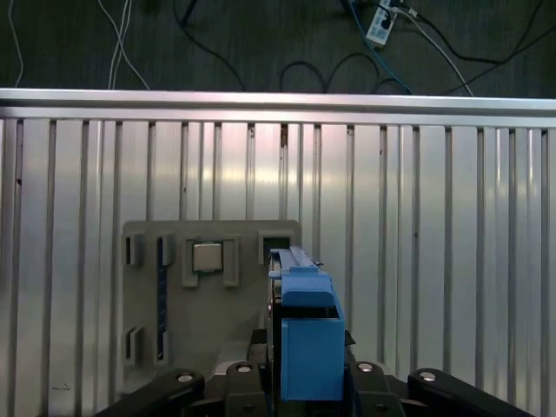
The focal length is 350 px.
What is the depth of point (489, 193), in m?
0.42
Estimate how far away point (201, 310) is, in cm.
40.2
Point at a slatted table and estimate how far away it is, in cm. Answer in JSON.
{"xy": [434, 260], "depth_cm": 41.4}
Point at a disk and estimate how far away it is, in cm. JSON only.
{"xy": [308, 347], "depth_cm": 11.5}
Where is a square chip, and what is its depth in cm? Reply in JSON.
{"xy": [208, 258], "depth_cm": 39.5}
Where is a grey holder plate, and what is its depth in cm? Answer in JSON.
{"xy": [217, 347], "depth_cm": 40.1}
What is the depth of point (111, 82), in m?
1.26
